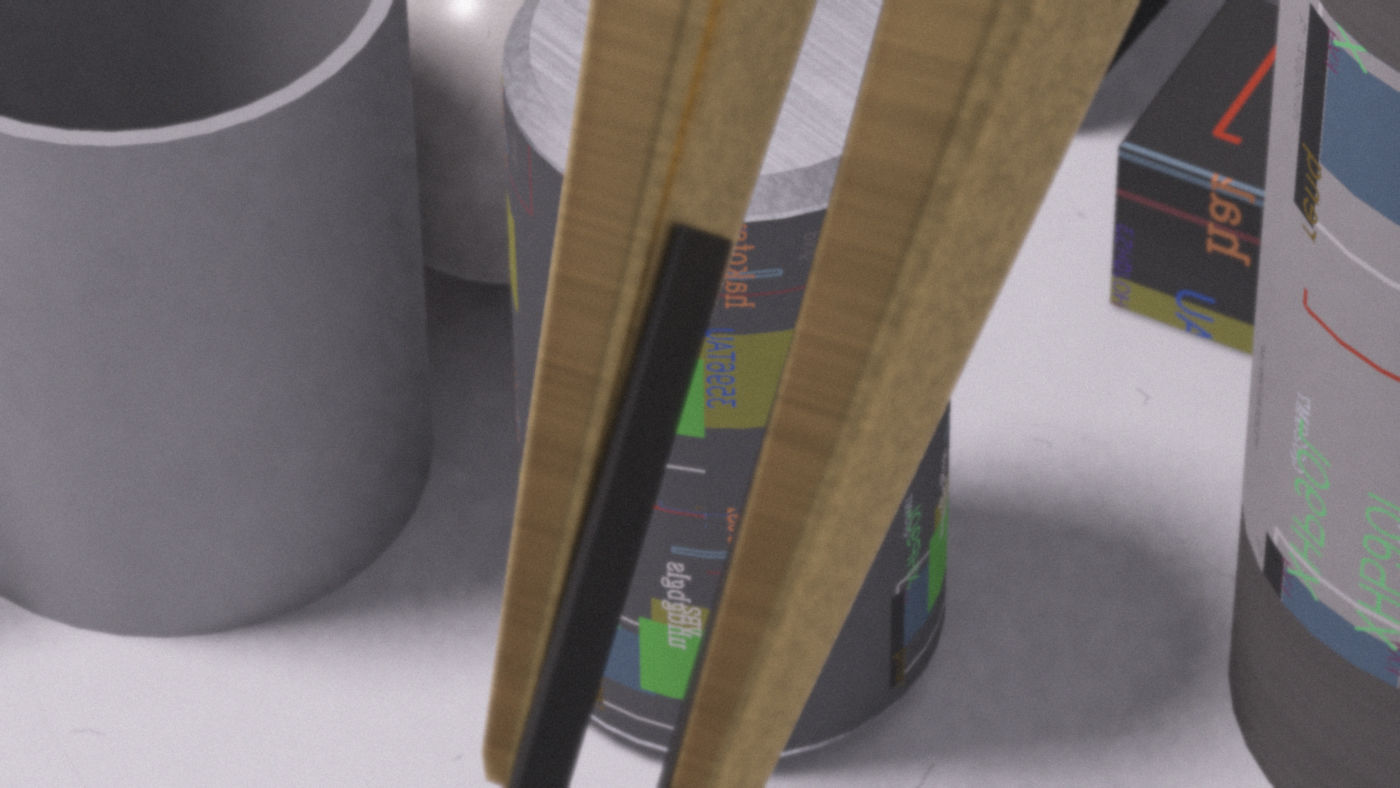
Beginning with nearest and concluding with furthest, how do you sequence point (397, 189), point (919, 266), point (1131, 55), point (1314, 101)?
point (919, 266), point (1314, 101), point (397, 189), point (1131, 55)

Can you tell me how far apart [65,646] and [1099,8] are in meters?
0.55

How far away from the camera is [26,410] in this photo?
89.6 centimetres

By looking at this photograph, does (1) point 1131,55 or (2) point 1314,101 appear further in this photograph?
(1) point 1131,55

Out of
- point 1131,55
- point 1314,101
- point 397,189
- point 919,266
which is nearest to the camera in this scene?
point 919,266

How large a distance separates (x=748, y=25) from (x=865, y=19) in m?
0.44

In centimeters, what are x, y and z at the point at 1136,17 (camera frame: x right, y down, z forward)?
(7.6, -6.6, 102.2)

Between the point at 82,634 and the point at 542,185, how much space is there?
13.6 centimetres

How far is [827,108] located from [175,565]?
0.15 meters

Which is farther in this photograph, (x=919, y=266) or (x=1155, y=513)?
(x=1155, y=513)

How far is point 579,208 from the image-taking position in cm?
40.5

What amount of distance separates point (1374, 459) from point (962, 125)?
1.491 ft

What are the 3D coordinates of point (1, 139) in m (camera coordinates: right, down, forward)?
(-0.102, -0.037, 0.856)

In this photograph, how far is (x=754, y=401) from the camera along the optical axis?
33.36 inches

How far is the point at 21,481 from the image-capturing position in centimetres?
90.9

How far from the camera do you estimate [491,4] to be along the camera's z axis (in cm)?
93.8

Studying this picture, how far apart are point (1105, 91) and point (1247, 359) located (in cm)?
7.0

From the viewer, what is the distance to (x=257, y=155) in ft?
2.83

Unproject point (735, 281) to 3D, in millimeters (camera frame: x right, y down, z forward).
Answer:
(5, -16, 830)

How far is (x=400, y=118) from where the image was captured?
89.2 centimetres

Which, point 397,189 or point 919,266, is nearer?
point 919,266

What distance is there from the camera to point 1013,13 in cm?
38.7

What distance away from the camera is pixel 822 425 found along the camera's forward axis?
39.2 cm
